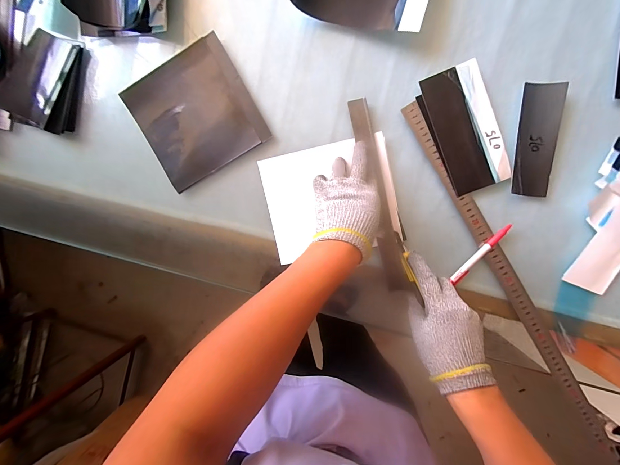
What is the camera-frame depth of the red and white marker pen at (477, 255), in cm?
40.4
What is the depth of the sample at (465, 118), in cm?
39.4
